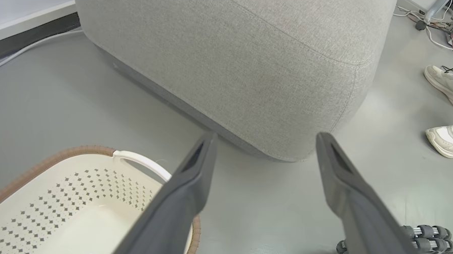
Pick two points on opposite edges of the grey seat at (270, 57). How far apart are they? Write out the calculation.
True size ≈ 44.6 cm
Opposite edges: (110, 57), (378, 57)
Size in pixels = 378 − 110 = 268 px
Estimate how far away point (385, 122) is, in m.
0.728
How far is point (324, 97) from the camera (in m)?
0.322
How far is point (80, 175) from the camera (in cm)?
32.3
